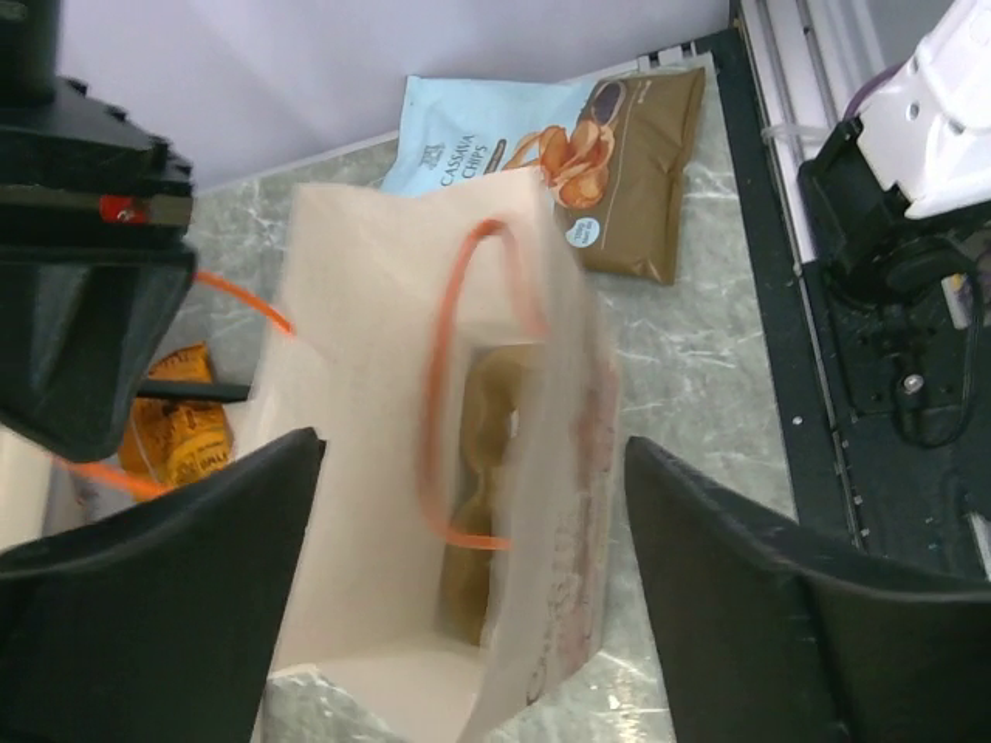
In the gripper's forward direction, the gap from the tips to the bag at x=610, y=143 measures 38.3 centimetres.
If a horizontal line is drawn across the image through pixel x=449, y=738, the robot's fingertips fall above it.
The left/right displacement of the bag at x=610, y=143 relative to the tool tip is 9.7 centimetres right.
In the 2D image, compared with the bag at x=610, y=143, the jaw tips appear lower.
